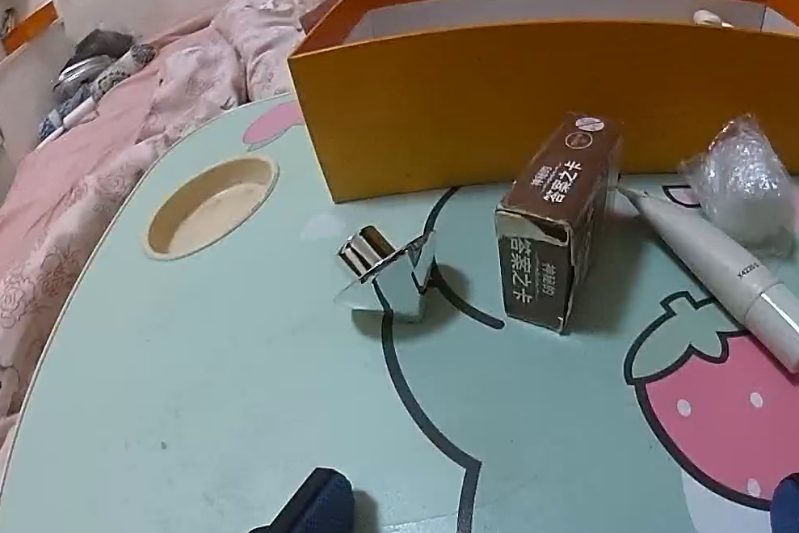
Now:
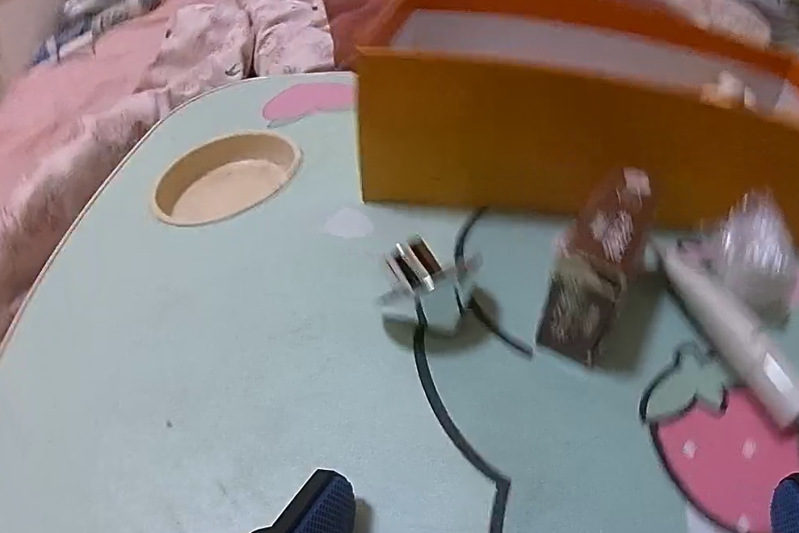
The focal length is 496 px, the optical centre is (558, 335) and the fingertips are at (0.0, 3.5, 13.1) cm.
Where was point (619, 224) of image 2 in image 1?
[565, 172]
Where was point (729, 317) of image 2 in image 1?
[718, 257]
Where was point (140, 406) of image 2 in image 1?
[141, 432]
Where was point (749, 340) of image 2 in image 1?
[742, 280]
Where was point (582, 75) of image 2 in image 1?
[529, 28]
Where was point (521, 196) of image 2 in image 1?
[492, 167]
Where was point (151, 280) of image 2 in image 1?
[147, 314]
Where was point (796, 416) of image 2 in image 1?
out of view
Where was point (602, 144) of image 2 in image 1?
[566, 98]
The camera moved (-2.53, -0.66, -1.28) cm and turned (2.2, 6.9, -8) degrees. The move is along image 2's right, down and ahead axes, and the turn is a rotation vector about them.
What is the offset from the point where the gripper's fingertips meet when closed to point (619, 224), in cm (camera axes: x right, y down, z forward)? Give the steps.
In image 1: (565, 172)
Lens distortion: small
Corrected for the turn = (565, 172) rotated by (-2.2, -6.9, 8) degrees = (527, 191)
Disparity in x = 527 - 619 = -92 px
Pixels from centre = 527 - 558 = -31 px
Depth = (focal length × move right - pixels from centre × move ahead) / disparity = (496 × (-2.53) - (-31) × (-1.28)) / (-92) = (-1254.88 - 39.68) / (-92) = -1294.56 / (-92) = 14.1 cm
Right of the camera = (x - centre x) × depth / focal length = (619 - 558) × 14.1 / 496 = 1.7 cm
Down from the camera = (y - centre y) × depth / focal length = (224 - 335) × 14.1 / 496 = -3.2 cm
Offset = (right, down, depth) - fingertips = (1.7, -3.2, 14.1) - (0.0, 3.5, 13.1) = (1.7, -6.7, 1.0) cm
Between the fingers? no
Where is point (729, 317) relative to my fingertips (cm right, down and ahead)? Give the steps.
In image 1: (718, 257)
Lens distortion: small
Corrected for the turn = (718, 257) rotated by (-2.2, -6.9, 8) degrees = (661, 297)
Disparity in x = 661 - 729 = -68 px
Pixels from centre = 661 - 558 = 103 px
Depth = (focal length × move right - pixels from centre × move ahead) / disparity = (496 × (-2.53) - 103 × (-1.28)) / (-68) = (-1254.88 - (-131.84)) / (-68) = -1123.04 / (-68) = 16.5 cm
Right of the camera ≈ 5.9 cm
Down from the camera ≈ -0.6 cm
Offset = (right, down, depth) - fingertips = (5.9, -0.6, 16.5) - (0.0, 3.5, 13.1) = (5.9, -4.1, 3.4) cm
Between the fingers? no
